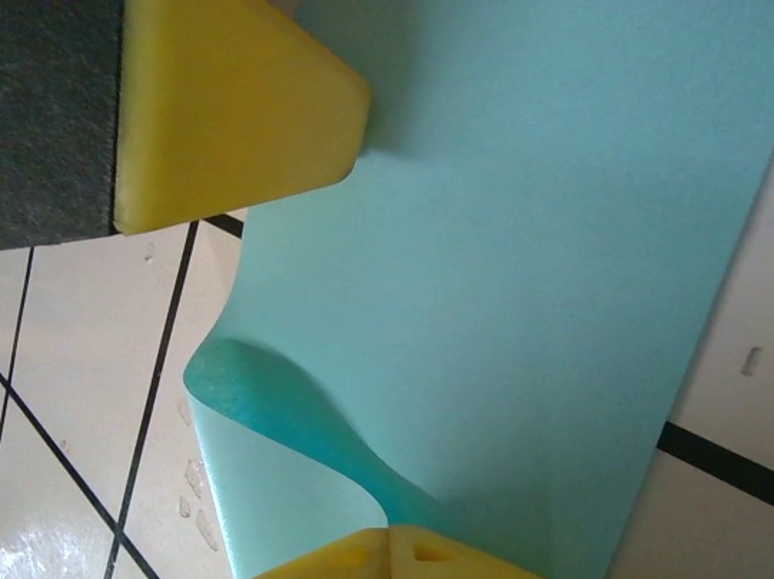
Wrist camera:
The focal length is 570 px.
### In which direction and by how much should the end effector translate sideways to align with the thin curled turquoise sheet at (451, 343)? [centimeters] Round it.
right by 1

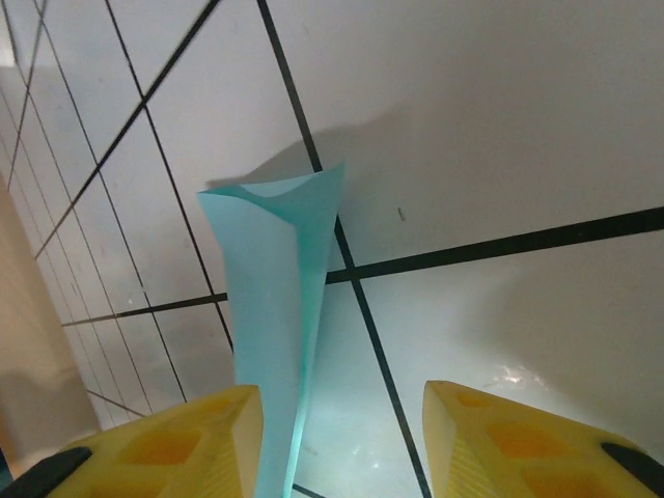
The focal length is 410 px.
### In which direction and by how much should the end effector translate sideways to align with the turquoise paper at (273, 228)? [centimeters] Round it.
left by 2

